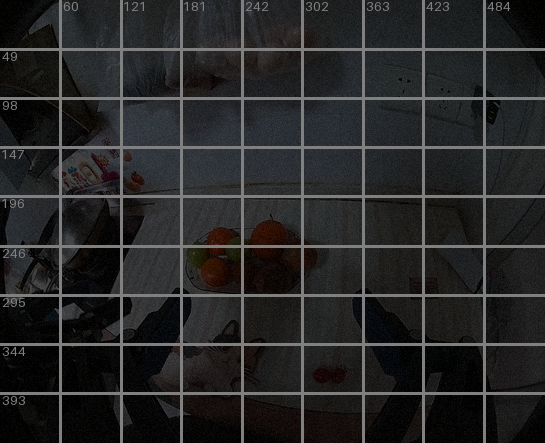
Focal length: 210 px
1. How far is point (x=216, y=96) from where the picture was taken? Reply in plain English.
From the lens, point (x=216, y=96) is about 35.1 cm away.
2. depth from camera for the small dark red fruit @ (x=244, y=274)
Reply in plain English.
The image puts the small dark red fruit @ (x=244, y=274) at a depth of 39.4 cm.
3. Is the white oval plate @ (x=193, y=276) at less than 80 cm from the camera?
yes
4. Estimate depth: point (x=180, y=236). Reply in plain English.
Point (x=180, y=236) has a depth from the camera of 56.2 cm.
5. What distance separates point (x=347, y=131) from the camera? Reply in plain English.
The camera is separated from point (x=347, y=131) by 37.2 cm.
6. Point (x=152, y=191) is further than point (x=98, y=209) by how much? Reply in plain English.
The camera's distance to point (x=152, y=191) is greater than its distance to point (x=98, y=209) by 15.9 cm.
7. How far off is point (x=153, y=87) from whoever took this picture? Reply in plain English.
In this image, the depth of point (x=153, y=87) is roughly 23.8 cm.
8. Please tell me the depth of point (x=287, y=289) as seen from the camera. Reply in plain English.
The distance between the lens and point (x=287, y=289) is 36.5 cm.
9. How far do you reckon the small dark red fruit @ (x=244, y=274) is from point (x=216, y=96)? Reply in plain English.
Measured in 3D, the distance from the small dark red fruit @ (x=244, y=274) to point (x=216, y=96) is 36.0 cm.
